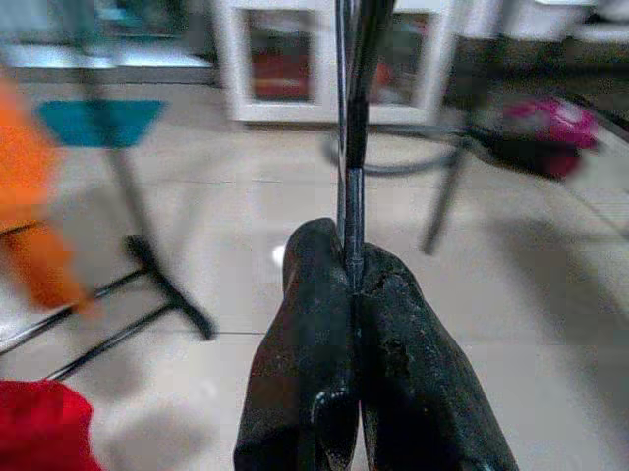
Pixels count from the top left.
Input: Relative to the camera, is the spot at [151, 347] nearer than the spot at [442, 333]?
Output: No
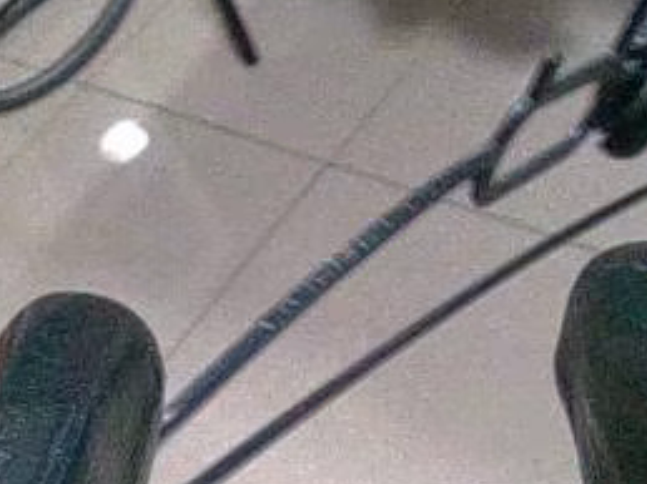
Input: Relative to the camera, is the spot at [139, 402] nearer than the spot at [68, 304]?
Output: Yes
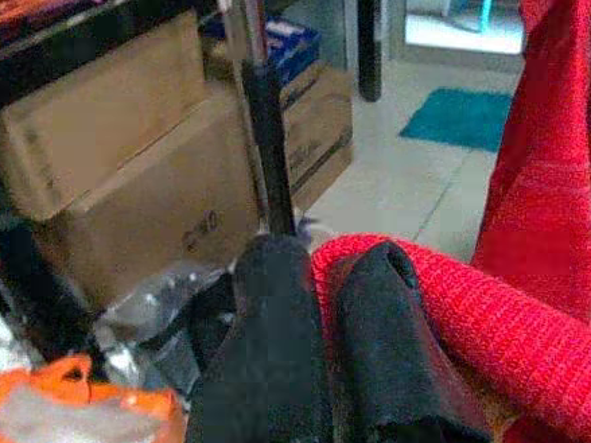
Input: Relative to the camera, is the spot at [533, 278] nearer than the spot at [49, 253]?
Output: Yes
